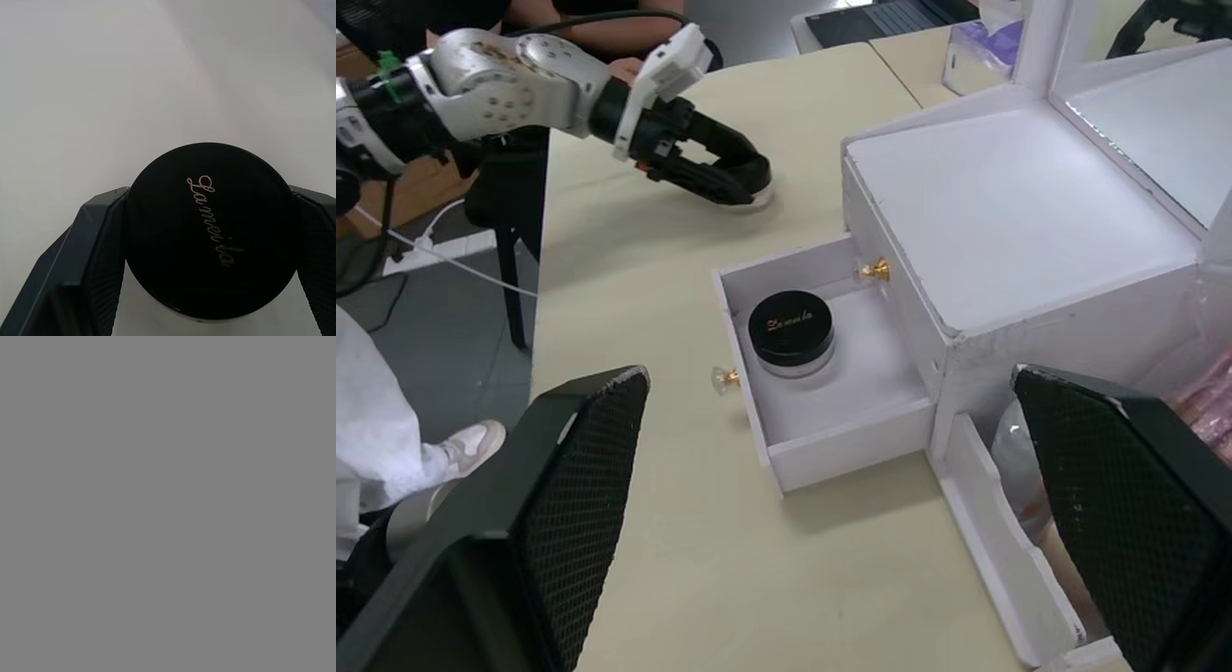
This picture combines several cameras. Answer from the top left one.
Roughly how much farther back than the spot at pixel (224, 166) is the spot at pixel (190, 135)?
Around 6.8 centimeters.
Work out how far the spot at pixel (153, 173) is from the round black compact located at (209, 229).
Around 2.2 centimeters.
Measure the straight-line distance from the spot at pixel (168, 199) to the spot at pixel (22, 301).
Around 4.1 centimeters.
please estimate depth for the round black compact located at (209, 229)
Around 7.9 centimeters.
the spot at pixel (334, 89) further from lens than the spot at pixel (153, 173)
(Y/N)
Y.
In this picture, how far from the camera is the spot at pixel (22, 301)?
Around 5.8 centimeters.
Depth reading at the spot at pixel (116, 254)?
Around 7.6 centimeters.
Quick one: depth of the spot at pixel (168, 199)?
Around 8.2 centimeters.
